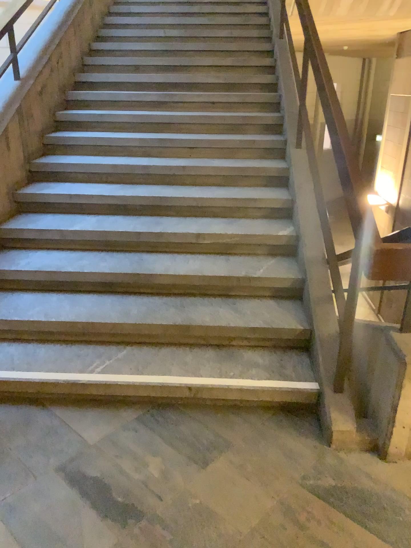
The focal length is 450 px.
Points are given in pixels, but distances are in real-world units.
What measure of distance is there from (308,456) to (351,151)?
1343 mm

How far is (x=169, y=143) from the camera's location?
3.73 meters

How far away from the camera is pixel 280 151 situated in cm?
361

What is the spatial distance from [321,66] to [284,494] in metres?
2.18

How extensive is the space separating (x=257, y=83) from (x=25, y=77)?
6.73 ft

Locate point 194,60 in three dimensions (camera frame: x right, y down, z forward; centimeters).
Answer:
(-10, -208, 454)

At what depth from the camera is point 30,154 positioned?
338cm

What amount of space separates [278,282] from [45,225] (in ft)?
5.33

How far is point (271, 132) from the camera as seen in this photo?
151 inches

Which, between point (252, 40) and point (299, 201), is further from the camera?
point (252, 40)

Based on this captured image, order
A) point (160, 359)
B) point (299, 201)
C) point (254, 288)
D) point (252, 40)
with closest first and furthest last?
point (160, 359) → point (254, 288) → point (299, 201) → point (252, 40)

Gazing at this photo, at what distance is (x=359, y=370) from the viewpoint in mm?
2094

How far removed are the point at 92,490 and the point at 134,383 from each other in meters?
0.54

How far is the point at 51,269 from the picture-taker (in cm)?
279

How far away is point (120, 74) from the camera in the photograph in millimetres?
4426

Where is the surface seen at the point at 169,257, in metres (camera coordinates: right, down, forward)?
(-0.22, -0.07, 2.83)

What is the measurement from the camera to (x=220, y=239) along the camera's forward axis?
2.92m

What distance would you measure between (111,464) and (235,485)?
0.52 m

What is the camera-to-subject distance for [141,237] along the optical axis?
2.95 meters

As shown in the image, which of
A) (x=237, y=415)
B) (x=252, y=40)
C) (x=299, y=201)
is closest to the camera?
(x=237, y=415)

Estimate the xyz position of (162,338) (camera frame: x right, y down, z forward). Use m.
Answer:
(-0.23, 0.38, 2.46)

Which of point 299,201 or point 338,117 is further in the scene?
point 299,201

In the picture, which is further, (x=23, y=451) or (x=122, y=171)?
(x=122, y=171)
